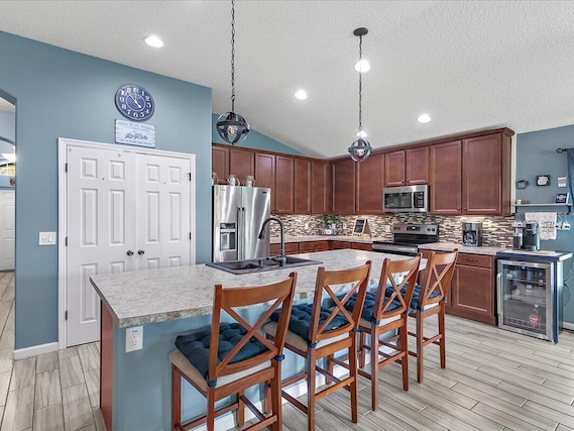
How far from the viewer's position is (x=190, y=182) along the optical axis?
393cm

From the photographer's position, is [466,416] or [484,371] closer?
[466,416]

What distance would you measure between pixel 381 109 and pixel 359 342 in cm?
305

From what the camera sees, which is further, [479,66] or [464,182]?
[464,182]

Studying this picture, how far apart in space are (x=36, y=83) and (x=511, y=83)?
4.80m

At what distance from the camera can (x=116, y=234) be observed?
11.4 ft

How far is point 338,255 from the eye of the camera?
3.24 meters

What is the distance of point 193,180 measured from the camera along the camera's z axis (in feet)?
13.0

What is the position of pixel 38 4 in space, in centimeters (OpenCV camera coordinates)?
(-201, -170, 261)

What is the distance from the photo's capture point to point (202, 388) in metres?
1.46

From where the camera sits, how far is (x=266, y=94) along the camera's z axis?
4.29 metres

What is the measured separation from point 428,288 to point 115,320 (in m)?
2.20

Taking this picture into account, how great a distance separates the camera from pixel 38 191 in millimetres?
3079

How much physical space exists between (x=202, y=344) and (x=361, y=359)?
62.1 inches

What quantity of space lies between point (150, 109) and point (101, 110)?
1.63 feet

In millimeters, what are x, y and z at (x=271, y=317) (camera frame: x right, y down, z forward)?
(-98, 659, 2077)

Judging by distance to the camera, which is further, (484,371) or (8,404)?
(484,371)

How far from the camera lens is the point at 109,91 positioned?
341cm

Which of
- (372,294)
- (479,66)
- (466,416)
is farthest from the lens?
(479,66)

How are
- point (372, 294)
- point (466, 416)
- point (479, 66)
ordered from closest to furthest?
point (466, 416) → point (372, 294) → point (479, 66)

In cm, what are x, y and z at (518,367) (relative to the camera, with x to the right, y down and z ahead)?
(210, 138, 289)

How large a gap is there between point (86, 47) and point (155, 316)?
3069mm

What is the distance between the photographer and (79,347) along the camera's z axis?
326 cm
